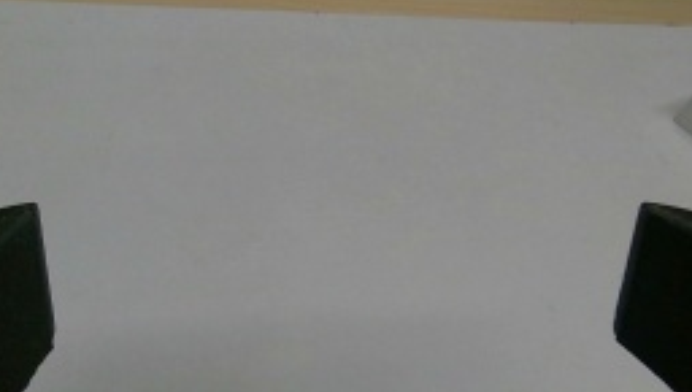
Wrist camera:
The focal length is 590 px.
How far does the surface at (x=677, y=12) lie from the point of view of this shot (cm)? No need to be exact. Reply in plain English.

From where the picture was taken, the surface at (x=677, y=12) is about 57 cm away.

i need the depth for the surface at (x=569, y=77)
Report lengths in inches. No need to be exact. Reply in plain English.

The distance from the camera to the surface at (x=569, y=77) is 16 in.

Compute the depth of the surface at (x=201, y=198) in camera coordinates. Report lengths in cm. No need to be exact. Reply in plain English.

The surface at (x=201, y=198) lies at roughly 26 cm from the camera.

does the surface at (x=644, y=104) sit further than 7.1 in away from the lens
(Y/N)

Y.

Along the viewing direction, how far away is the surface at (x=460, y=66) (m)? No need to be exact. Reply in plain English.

The distance between the lens and the surface at (x=460, y=66) is 0.38 m.

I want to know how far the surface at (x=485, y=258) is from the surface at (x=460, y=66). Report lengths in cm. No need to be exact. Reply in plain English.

The surface at (x=485, y=258) and the surface at (x=460, y=66) sit about 15 cm from each other.

